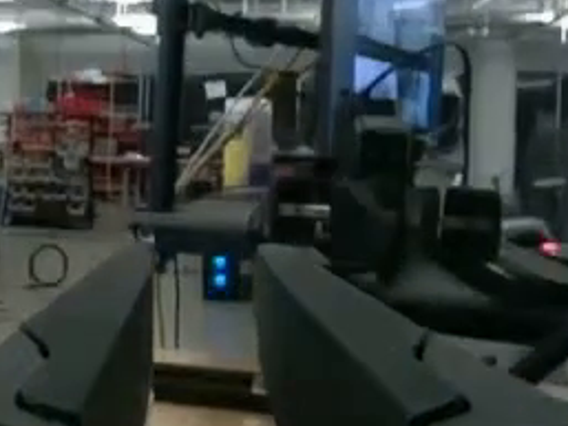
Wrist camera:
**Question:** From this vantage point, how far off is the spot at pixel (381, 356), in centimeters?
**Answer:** 7.5

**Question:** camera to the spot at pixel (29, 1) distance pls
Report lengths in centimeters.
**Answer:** 541.1

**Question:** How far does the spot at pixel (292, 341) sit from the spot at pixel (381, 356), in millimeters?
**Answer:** 17

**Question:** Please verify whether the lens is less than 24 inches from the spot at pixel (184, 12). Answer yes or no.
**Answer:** no

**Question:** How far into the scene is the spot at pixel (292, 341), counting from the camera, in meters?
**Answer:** 0.090

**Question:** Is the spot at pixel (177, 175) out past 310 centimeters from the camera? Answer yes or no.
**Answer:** no

